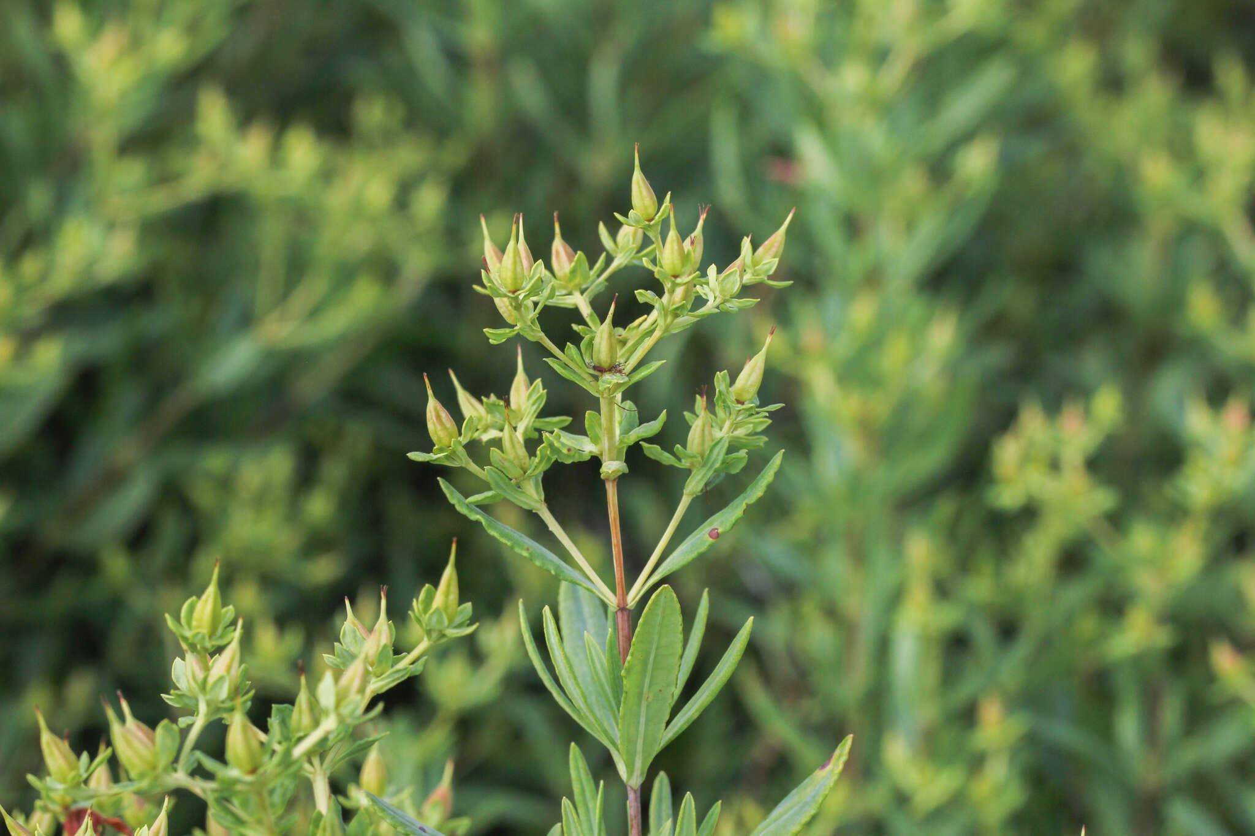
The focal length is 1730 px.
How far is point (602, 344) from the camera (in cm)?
28.4
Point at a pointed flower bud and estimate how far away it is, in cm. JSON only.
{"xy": [132, 741], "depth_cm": 26.4}
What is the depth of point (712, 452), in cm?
29.9
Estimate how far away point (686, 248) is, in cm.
28.5
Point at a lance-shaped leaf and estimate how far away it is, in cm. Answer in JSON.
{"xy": [649, 682], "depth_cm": 29.7}
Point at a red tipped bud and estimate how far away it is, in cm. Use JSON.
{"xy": [439, 420], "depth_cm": 29.1}
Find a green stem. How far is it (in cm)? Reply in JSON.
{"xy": [658, 552], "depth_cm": 27.8}
